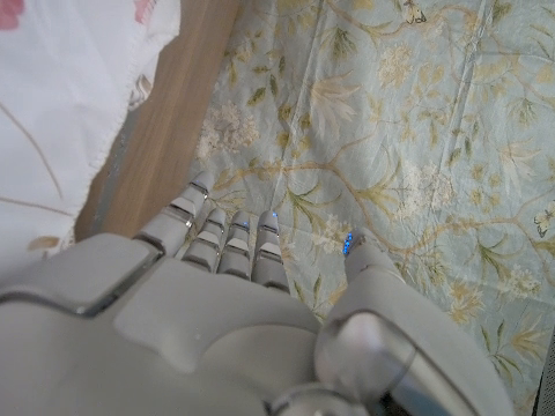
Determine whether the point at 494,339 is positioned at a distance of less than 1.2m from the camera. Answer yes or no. Yes
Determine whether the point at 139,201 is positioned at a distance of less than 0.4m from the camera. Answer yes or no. Yes
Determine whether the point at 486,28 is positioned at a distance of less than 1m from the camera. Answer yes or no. Yes
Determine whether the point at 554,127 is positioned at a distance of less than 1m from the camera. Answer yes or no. Yes
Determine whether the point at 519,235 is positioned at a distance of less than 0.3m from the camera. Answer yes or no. No
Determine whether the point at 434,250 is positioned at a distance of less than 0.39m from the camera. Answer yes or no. No
